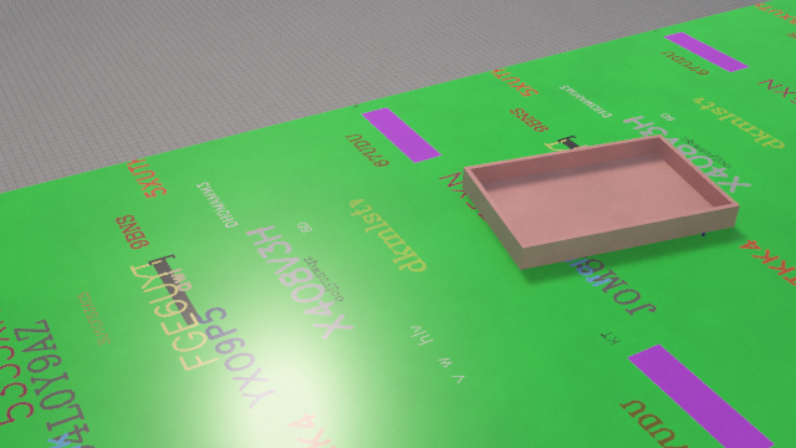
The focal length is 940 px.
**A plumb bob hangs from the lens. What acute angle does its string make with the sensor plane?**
35°

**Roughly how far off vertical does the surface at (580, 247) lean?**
0°

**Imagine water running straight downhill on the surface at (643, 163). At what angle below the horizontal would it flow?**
0°

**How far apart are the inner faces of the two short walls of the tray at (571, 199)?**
12.8 cm

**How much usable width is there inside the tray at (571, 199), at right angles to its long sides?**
7.8 cm

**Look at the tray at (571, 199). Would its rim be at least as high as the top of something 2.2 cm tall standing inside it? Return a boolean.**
False

